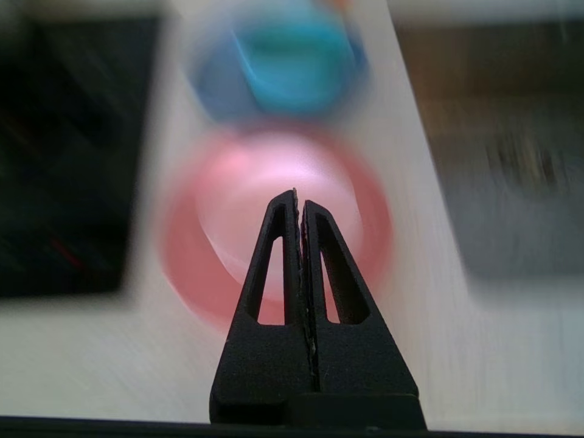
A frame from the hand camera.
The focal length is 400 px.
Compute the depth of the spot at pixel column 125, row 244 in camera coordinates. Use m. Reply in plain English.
The estimated depth of the spot at pixel column 125, row 244 from the camera is 0.380 meters.

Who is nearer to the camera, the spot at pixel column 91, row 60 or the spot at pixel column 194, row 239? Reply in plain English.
Comparing how far the spot at pixel column 91, row 60 and the spot at pixel column 194, row 239 are from the camera, the nearer is the spot at pixel column 194, row 239.

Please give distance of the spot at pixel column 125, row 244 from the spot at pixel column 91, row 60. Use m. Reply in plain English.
The straight-line distance between the spot at pixel column 125, row 244 and the spot at pixel column 91, row 60 is 0.290 meters.

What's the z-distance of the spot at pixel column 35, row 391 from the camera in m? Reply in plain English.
The spot at pixel column 35, row 391 lies at roughly 0.314 meters from the camera.

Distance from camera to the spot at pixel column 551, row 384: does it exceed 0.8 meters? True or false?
false

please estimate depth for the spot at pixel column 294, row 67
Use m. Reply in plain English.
The estimated depth of the spot at pixel column 294, row 67 from the camera is 0.469 meters.

